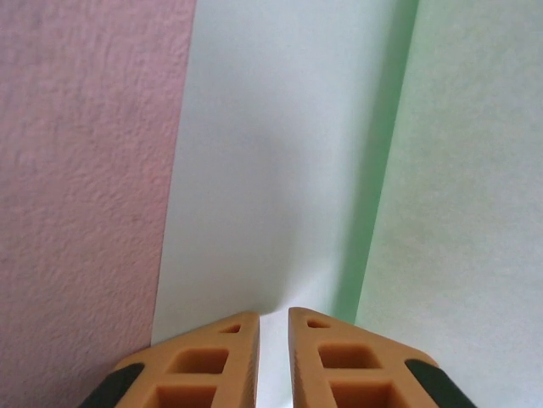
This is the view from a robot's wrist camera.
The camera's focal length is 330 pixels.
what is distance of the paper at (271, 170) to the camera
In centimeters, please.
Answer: 7.0 centimetres
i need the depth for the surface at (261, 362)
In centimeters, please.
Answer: 10.6 centimetres
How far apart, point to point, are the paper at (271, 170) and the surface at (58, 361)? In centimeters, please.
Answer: 5.3 centimetres
